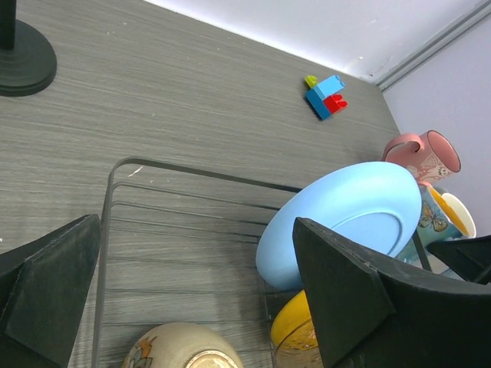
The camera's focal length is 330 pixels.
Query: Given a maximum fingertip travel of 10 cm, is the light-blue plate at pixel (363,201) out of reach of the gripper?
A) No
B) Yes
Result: B
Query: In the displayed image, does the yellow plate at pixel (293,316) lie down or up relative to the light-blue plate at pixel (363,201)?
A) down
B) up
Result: A
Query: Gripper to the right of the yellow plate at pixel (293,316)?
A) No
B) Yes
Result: A
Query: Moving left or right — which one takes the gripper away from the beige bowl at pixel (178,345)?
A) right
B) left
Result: A
